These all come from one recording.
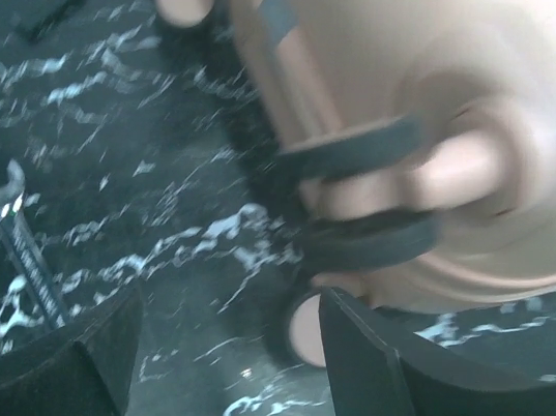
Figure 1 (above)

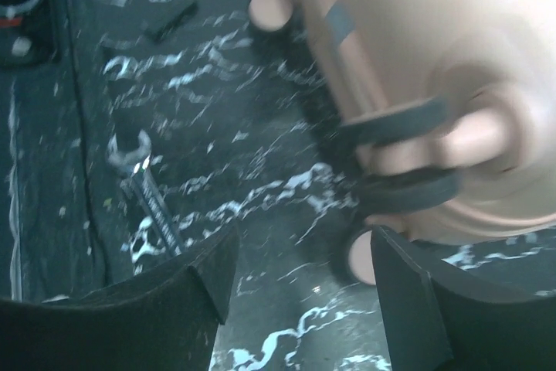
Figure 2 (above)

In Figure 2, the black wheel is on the right.
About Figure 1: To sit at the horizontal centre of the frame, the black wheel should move left.
